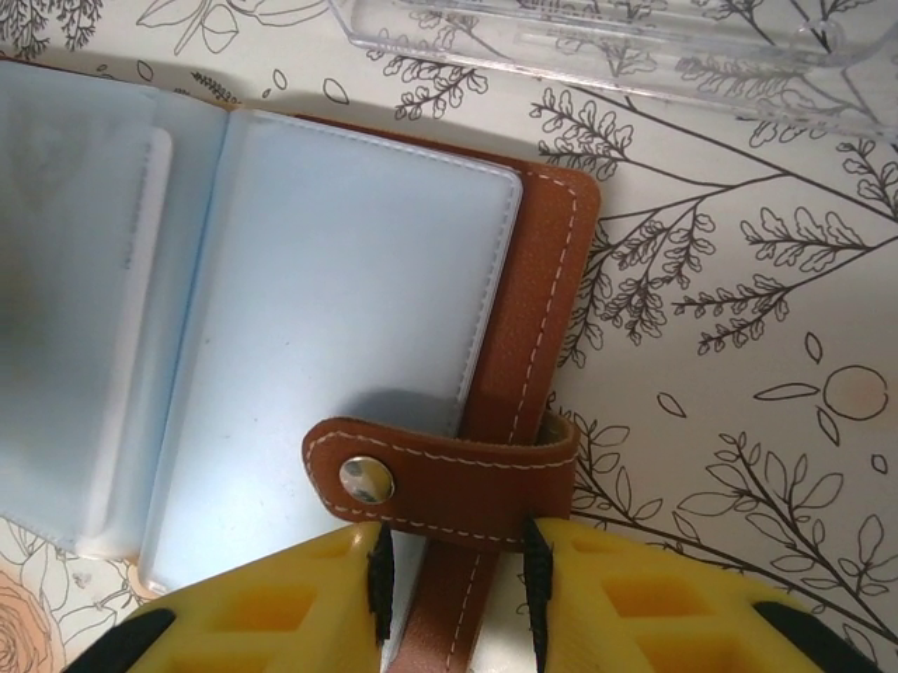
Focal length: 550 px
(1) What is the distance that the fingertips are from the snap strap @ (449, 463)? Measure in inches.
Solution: 0.6
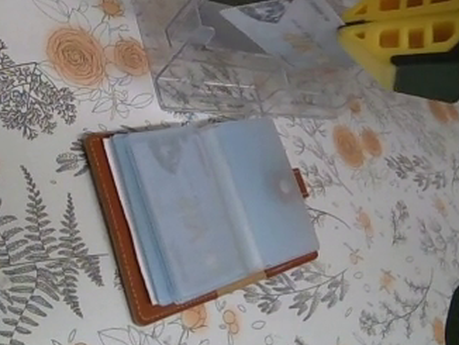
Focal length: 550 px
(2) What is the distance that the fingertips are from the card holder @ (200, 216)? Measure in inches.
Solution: 8.8
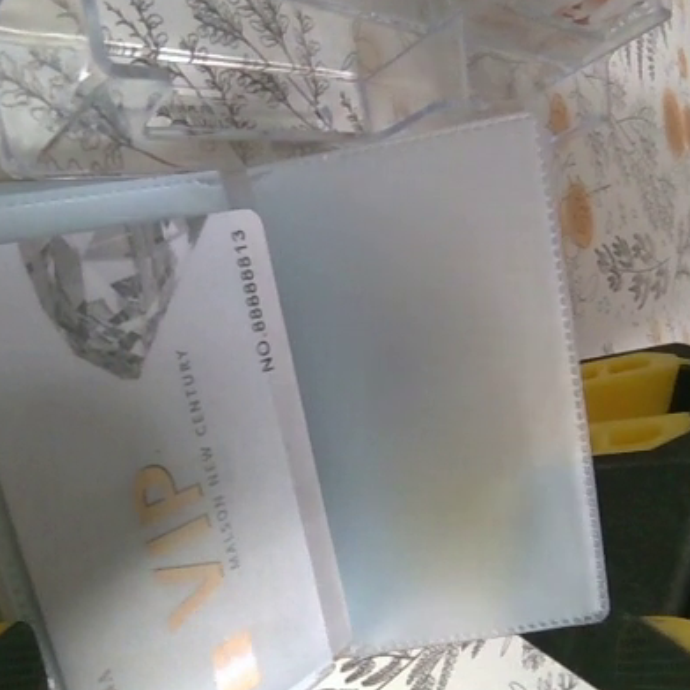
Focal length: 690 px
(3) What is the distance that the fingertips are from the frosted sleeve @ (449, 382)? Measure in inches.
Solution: 2.0
